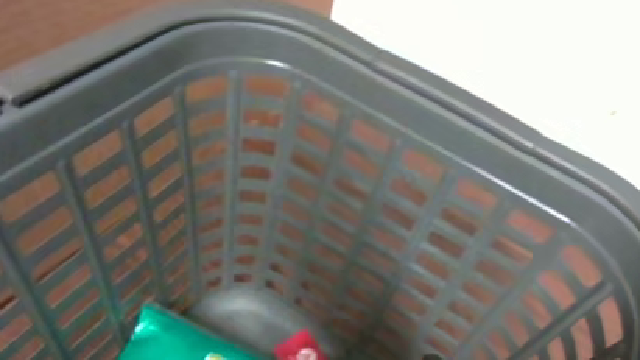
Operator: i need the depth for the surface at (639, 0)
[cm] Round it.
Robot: 44 cm.
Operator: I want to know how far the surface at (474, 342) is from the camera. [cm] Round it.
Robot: 31 cm.
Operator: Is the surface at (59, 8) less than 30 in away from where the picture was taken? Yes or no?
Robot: Yes.
